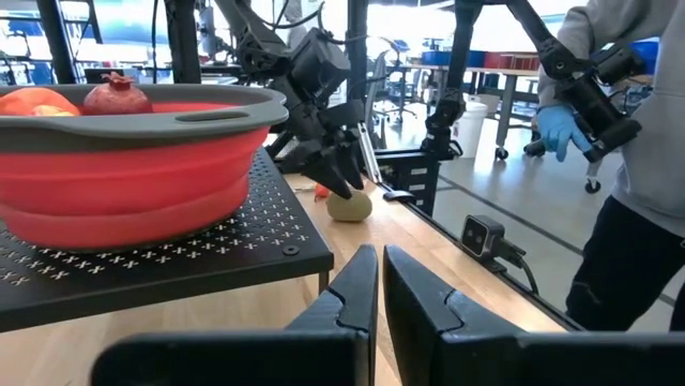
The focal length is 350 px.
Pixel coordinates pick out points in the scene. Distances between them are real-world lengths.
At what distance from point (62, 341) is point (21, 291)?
20.5 cm

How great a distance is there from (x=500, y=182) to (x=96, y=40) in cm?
340.8

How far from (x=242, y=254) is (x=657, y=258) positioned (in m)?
0.850

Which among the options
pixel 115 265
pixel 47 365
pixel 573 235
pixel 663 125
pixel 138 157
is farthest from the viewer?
pixel 573 235

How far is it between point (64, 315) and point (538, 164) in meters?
4.606

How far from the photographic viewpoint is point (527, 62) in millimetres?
3538

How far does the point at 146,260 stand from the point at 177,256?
0.053 ft

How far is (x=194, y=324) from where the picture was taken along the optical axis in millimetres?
343

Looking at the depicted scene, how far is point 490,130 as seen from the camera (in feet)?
15.964

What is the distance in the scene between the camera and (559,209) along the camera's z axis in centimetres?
287.7

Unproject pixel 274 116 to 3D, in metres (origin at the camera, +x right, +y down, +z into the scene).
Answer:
(-0.035, -0.040, 0.172)

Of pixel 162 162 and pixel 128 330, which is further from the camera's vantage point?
pixel 128 330

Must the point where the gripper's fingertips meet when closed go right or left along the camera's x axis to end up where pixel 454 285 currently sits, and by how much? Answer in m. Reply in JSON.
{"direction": "right", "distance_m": 0.120}

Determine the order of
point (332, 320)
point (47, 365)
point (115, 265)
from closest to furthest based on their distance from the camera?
point (332, 320) → point (115, 265) → point (47, 365)

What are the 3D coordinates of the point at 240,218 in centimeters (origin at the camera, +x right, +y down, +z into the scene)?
(-7.5, 1.6, 24.8)

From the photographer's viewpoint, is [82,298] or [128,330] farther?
[128,330]

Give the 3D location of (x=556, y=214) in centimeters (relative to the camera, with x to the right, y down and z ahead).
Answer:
(170.7, 15.0, 278.7)

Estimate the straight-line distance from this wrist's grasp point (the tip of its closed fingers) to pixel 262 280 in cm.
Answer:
10.7

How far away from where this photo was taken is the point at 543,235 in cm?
245.8

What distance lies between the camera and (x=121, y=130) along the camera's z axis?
126 millimetres

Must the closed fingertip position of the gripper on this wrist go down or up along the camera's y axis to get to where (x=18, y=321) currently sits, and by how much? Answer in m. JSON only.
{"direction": "down", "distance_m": 0.038}

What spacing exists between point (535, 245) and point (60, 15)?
2.657m

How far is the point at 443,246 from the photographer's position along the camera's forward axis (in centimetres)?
49.9

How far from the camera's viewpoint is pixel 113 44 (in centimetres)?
99.8

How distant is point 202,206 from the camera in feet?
0.659

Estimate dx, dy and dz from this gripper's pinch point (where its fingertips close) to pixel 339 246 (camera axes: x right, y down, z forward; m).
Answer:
(-0.018, 0.051, 0.385)

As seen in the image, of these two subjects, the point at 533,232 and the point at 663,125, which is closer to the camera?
the point at 663,125
